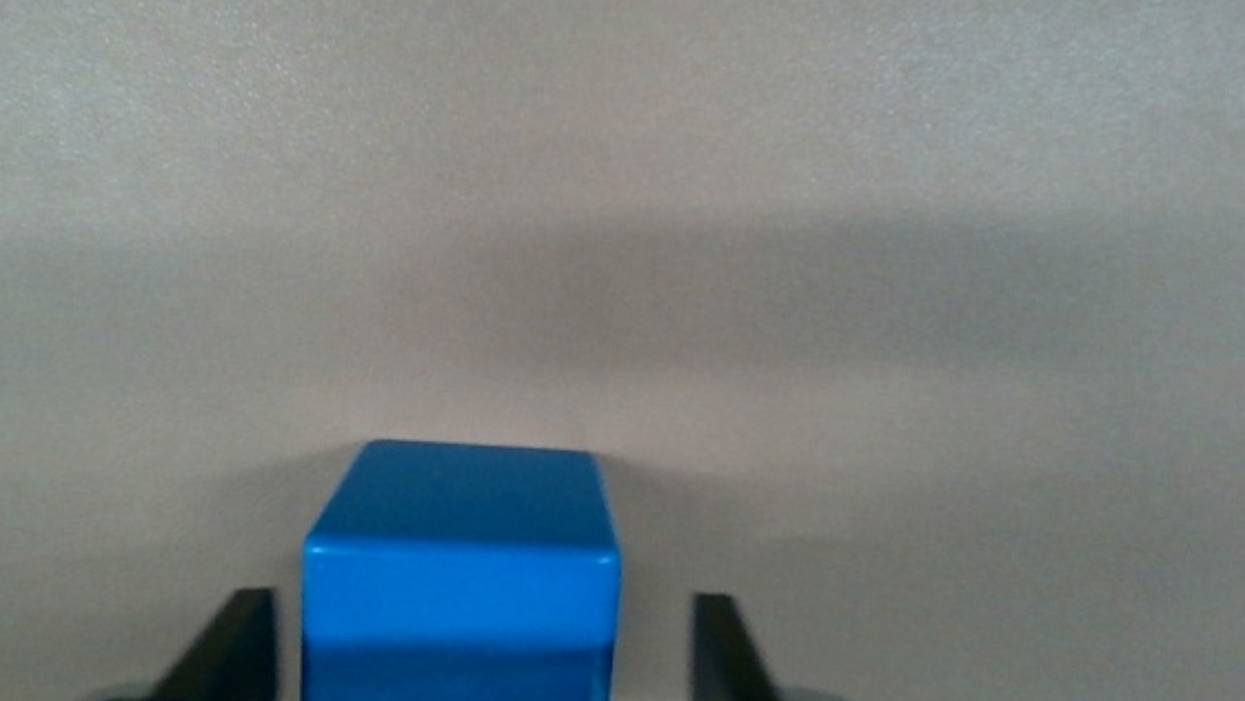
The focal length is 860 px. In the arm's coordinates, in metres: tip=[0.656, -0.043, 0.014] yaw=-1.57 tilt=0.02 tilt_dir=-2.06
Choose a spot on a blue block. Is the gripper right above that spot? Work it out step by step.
Blue block: at (460, 657)
Spot straight below the gripper: (492, 628)
Gap right in the image ≈ -0.004 m
Gap up in the image ≈ 0.011 m (measured parallel to the ground, though from here the point appears below the landing spot)
Image right, in the arm's axes = (cos(yaw), sin(yaw)) = (cos(-1.57), sin(-1.57)) = (0.001, -1.000)
Image up, in the arm's axes = (-sin(yaw), cos(yaw)) = (1.000, 0.001)
Move = gap right × image right + gap up × image up = -0.004 × (0.001, -1.000) + 0.011 × (1.000, 0.001) = (0.011, 0.004) m
Target = tip + move = (0.656, -0.043) + (0.011, 0.004) = (0.667, -0.039) m
Distance to move = √(0.011² + 0.004²) = 0.012 m
Lined up (within 0.02 m)? 0.012 < 0.02, so yes
